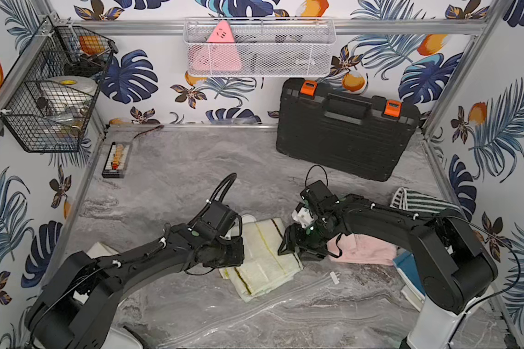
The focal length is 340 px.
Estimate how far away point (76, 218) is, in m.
1.035
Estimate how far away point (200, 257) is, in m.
0.652
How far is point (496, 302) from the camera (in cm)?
89.4
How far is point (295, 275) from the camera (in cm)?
87.9
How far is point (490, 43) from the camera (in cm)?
97.0
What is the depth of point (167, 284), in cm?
88.4
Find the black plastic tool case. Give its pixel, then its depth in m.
(313, 124), 0.938 m
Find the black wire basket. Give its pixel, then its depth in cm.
(47, 101), 85.4 cm
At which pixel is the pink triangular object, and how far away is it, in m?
(219, 54), 0.899 m
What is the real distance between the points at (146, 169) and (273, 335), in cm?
63.1
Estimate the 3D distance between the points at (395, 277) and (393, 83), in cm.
61.4
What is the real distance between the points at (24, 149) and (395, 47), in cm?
103.3
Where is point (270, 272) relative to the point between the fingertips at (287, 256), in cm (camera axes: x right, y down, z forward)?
-4.8, 2.9, -4.5
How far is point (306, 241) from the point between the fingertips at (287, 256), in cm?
11.0
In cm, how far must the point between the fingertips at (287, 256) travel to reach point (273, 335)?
19.6
